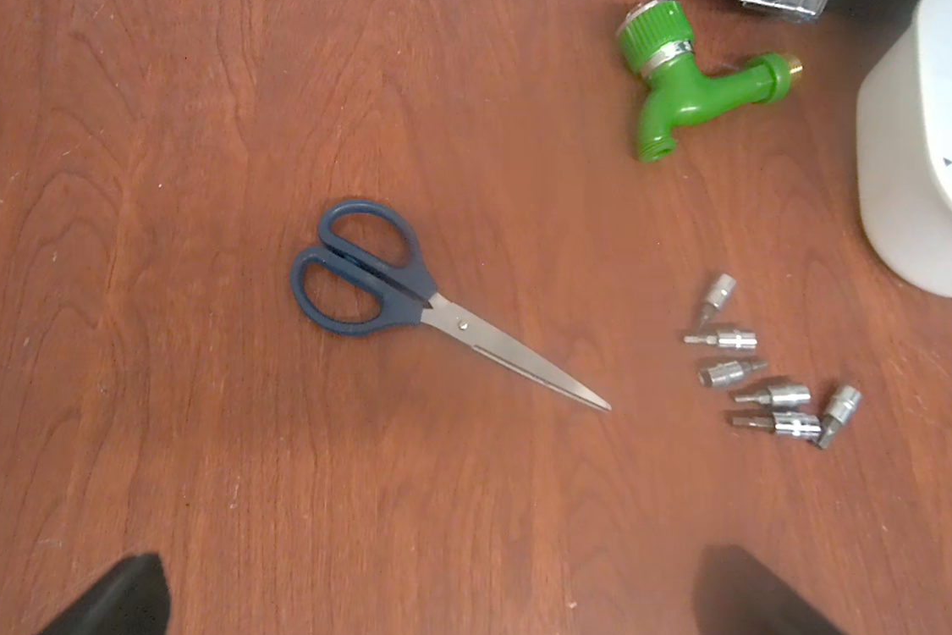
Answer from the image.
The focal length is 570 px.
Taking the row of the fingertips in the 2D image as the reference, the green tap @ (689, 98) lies above it.
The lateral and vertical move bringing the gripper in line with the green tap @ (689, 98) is 0.140 m right and 0.013 m up.
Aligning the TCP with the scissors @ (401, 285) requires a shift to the left.
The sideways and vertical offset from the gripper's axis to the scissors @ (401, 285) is 0.018 m left and 0.059 m down.
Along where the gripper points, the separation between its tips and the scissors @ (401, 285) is 0.185 m.
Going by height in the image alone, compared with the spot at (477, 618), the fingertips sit higher.
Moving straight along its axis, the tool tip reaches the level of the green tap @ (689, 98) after 0.255 m.
